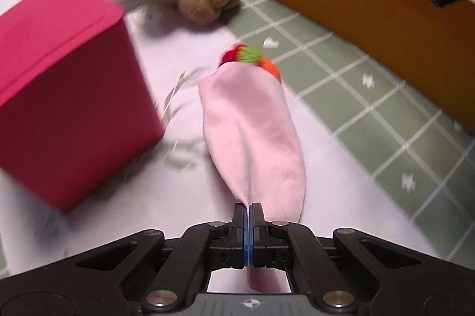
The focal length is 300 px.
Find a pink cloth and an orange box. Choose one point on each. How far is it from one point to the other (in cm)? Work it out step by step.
Pink cloth: at (248, 129), depth ≈ 20.0 cm
Orange box: at (468, 52), depth ≈ 20.1 cm
Difference across the image ≈ 19.9 cm
Depth difference = 20.1 - 20.0 = 0.1 cm
Straight-line distance = √(difference across the image² + depth difference²) = √(19.9² + 0.1²) = 19.9 cm
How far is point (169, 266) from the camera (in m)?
0.073
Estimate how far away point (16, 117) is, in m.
0.125
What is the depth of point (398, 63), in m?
0.271
